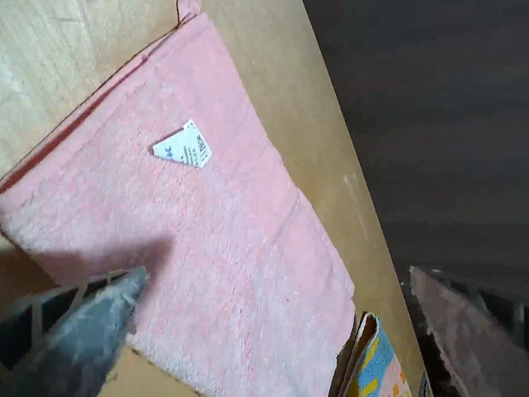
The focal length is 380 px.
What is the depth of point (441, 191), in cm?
108.7
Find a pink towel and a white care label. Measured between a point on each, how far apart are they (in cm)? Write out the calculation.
Pink towel: at (246, 310), depth: about 26.1 cm
White care label: at (187, 146), depth: about 22.4 cm
Offset across the image: about 11.6 cm
Depth offset = 26.1 - 22.4 = 3.7 cm
Total distance = sqrt(offset across the image^2 + depth offset^2) = sqrt(11.6^2 + 3.7^2) = 12.2 cm
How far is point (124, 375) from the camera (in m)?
0.19
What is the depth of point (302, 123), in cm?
35.9
